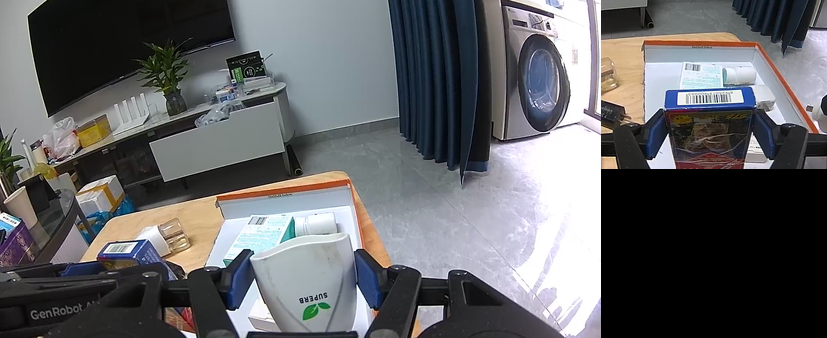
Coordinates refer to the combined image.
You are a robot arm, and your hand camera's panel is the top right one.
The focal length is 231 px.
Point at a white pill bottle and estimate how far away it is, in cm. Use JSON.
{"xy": [740, 75], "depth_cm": 39.8}
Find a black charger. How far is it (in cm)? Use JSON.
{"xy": [605, 112], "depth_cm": 29.5}
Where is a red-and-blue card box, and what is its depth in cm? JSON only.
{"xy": [709, 128], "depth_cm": 14.3}
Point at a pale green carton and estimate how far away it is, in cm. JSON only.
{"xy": [701, 75], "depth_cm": 37.3}
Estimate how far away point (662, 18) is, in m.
1.48
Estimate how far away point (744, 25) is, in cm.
157.7
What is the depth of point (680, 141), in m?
0.15
